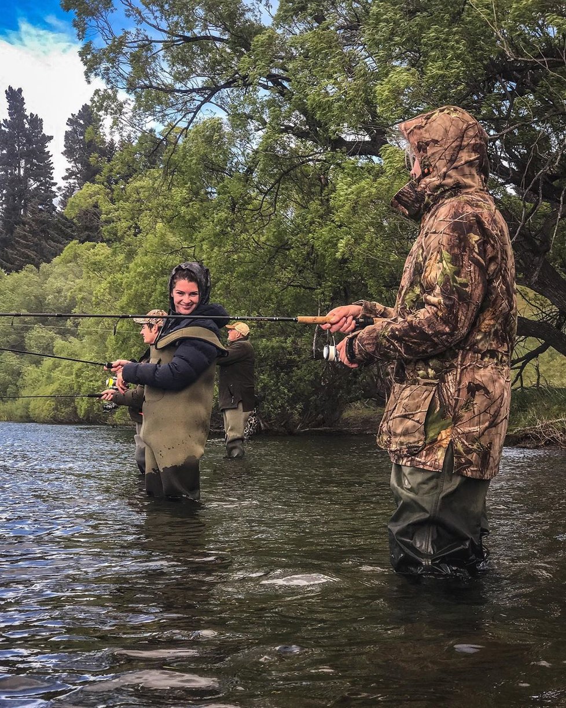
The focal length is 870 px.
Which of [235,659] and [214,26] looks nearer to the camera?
[235,659]

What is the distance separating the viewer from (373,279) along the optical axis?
22734 millimetres

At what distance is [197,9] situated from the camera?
24984mm

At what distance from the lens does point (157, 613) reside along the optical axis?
4.25m

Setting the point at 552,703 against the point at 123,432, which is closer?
the point at 552,703

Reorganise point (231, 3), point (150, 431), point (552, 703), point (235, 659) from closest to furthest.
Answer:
point (552, 703)
point (235, 659)
point (150, 431)
point (231, 3)

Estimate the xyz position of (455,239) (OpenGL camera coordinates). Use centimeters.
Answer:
(85, 57, -428)

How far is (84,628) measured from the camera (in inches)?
157

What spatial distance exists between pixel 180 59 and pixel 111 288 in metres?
14.9

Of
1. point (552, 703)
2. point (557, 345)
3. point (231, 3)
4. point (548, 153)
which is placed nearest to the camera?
point (552, 703)

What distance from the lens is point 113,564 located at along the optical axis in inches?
215

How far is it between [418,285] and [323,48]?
1571cm

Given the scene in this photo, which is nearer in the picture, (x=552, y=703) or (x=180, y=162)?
(x=552, y=703)

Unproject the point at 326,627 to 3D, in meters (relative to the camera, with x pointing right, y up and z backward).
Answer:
(0.20, -1.26, -4.00)

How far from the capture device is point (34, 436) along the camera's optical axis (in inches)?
1025

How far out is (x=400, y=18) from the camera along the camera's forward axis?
16.5m

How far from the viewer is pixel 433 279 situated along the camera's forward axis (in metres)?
4.33

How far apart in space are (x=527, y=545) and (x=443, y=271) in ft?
9.04

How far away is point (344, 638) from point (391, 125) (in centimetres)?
1345

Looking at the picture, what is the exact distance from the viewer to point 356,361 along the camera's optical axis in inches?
181

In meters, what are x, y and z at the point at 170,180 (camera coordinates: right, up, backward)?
(-3.54, 5.45, -27.31)

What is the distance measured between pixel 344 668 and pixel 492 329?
6.16 ft

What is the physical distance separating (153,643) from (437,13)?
14.8 meters
